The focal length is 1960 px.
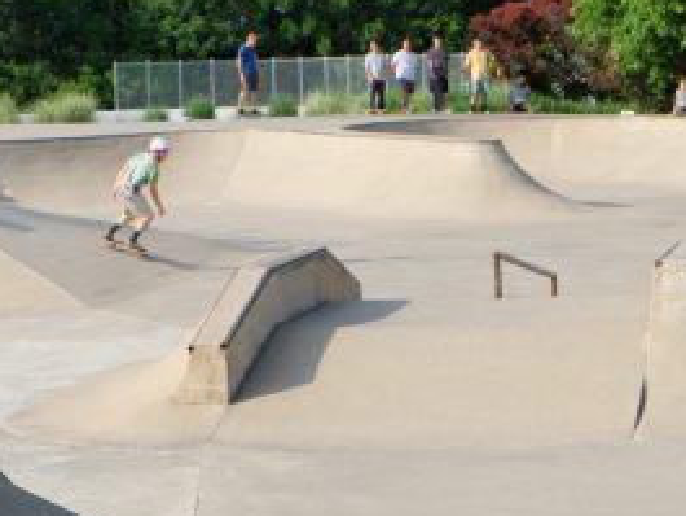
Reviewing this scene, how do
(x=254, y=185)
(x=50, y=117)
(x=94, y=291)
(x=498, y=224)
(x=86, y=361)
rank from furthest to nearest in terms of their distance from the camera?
(x=50, y=117) > (x=254, y=185) > (x=498, y=224) > (x=94, y=291) > (x=86, y=361)

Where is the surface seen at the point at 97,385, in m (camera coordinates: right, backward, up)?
(-1.49, -11.86, -0.77)

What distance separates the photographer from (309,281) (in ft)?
43.6

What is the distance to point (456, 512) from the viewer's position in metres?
8.92

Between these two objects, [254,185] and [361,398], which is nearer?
[361,398]

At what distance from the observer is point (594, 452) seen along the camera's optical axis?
10078 mm

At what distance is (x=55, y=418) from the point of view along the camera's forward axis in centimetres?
1127

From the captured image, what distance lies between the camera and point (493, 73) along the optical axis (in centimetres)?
4016

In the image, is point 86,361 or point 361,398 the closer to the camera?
point 361,398

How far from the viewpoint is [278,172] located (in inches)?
1050

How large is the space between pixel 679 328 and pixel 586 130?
20.0 m

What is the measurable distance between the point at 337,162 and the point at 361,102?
1084cm

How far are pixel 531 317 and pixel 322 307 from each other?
5.39 feet

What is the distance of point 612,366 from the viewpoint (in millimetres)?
11091

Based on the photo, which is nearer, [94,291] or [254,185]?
[94,291]

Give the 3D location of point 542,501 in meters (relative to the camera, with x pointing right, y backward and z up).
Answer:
(0.91, -9.06, -1.11)

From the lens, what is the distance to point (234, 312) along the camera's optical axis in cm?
1140

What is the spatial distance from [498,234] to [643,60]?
1226cm

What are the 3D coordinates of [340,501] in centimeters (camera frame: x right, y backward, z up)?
(-1, -918, -113)

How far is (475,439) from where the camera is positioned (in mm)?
10393

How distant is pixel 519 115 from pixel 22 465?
76.1ft

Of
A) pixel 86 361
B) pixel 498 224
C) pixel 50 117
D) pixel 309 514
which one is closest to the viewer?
pixel 309 514

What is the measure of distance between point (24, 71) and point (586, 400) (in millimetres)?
39475
